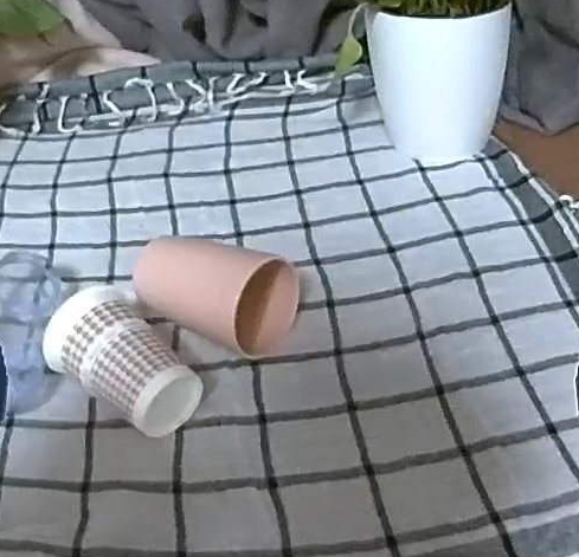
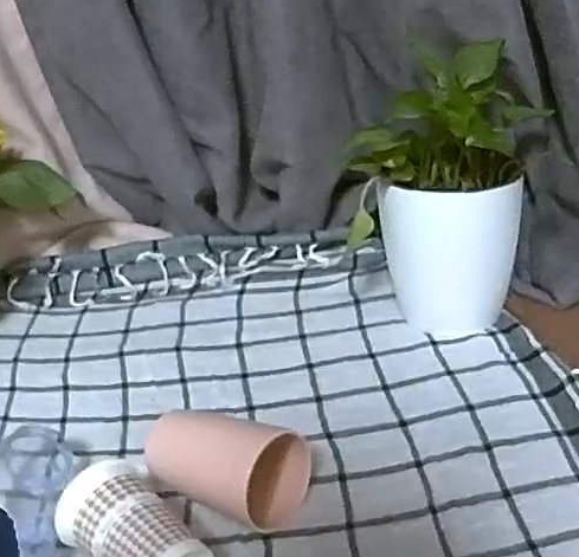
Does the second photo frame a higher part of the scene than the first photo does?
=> Yes.
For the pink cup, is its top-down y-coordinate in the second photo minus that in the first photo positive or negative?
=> Positive.
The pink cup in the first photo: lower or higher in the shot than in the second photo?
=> Higher.
